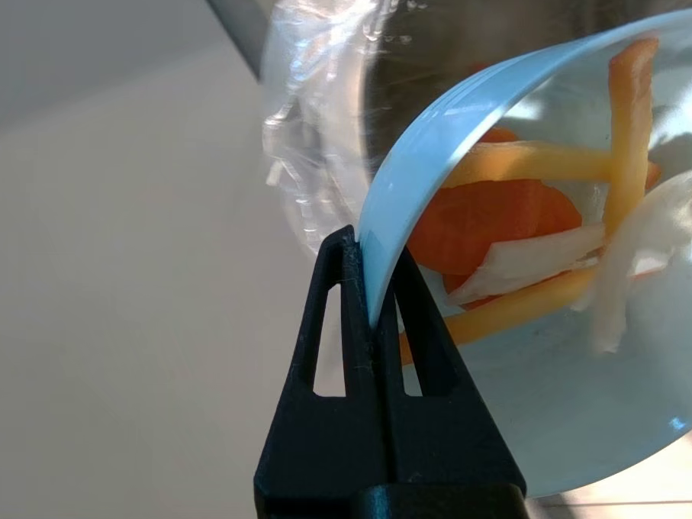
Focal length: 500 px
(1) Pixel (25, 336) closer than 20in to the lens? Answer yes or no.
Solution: yes
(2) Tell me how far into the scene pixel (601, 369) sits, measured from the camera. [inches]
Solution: 6.4
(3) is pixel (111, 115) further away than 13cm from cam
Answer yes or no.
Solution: yes
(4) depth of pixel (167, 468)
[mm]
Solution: 257
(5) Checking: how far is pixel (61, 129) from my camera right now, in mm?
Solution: 280
